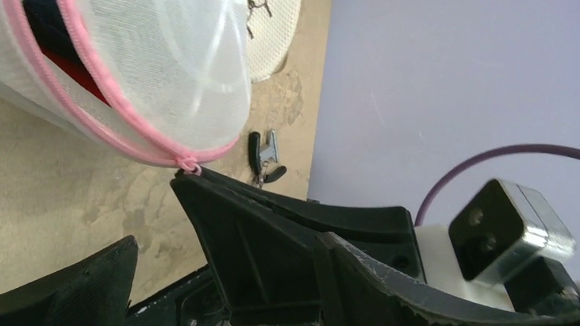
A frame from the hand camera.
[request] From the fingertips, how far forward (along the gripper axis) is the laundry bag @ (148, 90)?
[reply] About 3.9 cm, forward only.
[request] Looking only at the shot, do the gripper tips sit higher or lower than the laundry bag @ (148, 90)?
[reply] In the shot, the gripper tips appear lower than the laundry bag @ (148, 90).
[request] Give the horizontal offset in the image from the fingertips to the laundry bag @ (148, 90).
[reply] 3.3 cm to the left or so.
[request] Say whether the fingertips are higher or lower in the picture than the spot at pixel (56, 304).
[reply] In the picture, the fingertips appear higher than the spot at pixel (56, 304).
